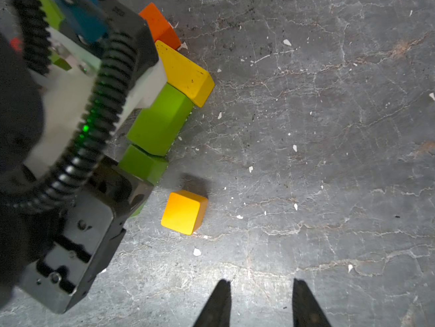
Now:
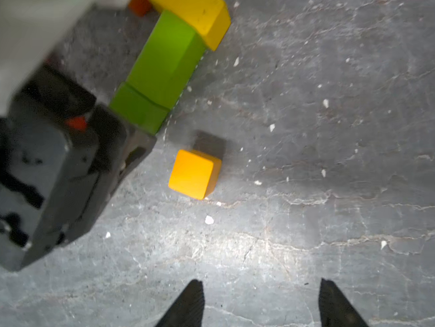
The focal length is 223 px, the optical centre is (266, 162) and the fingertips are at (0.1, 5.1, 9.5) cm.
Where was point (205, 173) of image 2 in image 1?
[193, 211]
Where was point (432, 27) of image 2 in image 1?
[375, 87]
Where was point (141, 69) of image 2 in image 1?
[140, 127]
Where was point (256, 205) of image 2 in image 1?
[238, 237]
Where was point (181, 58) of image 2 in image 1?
[174, 116]
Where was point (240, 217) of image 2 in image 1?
[224, 249]
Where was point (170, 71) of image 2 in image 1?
[164, 126]
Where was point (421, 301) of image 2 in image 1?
[386, 318]
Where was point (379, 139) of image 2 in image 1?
[340, 176]
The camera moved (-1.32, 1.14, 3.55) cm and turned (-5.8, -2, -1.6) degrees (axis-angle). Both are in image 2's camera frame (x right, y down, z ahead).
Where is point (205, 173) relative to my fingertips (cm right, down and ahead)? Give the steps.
Match in image 1: (193, 211)
Lens distortion: small, but non-square pixels can throw off triangulation
Depth by eye ≈ 17.1 cm
Right of the camera = (x − centre x) × depth ÷ focal length = (205 − 266) × 17.1 ÷ 223 = -4.7 cm
Down from the camera = (y − centre y) × depth ÷ focal length = (173 − 162) × 17.1 ÷ 223 = 0.8 cm
Offset = (right, down, depth) − fingertips = (-4.7, 0.8, 17.1) − (0.1, 5.1, 9.5) = (-4.8, -4.3, 7.6) cm
If I closed now, would that point be between the fingertips? no
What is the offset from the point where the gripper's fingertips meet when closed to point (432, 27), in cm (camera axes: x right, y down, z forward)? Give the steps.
Match in image 1: (375, 87)
Lens distortion: small
With the camera's turn undone = (375, 87) rotated by (5.8, 2, 1.6) degrees = (392, 63)
Parallax in x = 392 − 432 = -40 px
Pixels from centre = 392 − 266 = 126 px
Depth = (focal length × move right − pixels from centre × move ahead) ÷ parallax = (223 × (-1.32) − 126 × 3.55) ÷ (-40) = (-294.36 − 447.3) ÷ (-40) = -741.66 ÷ (-40) = 18.5 cm
Right of the camera ≈ 13.8 cm
Down from the camera ≈ -10.4 cm
Offset = (right, down, depth) − fingertips = (13.8, -10.4, 18.5) − (0.1, 5.1, 9.5) = (13.7, -15.5, 9.0) cm
If I closed now, would that point be between the fingertips? no
